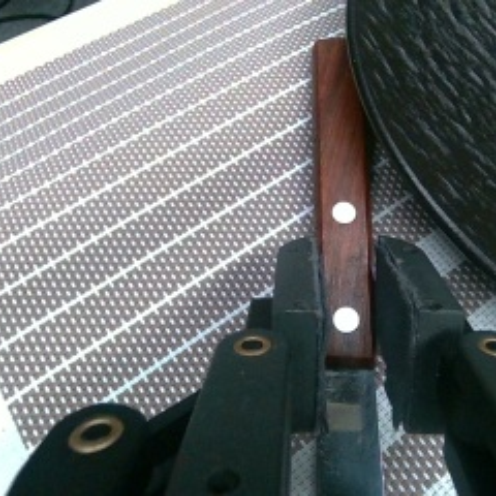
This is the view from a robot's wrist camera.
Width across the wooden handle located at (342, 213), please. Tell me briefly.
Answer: Around 1.1 cm, I'd say.
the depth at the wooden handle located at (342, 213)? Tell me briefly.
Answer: The camera is 9.8 cm from the wooden handle located at (342, 213).
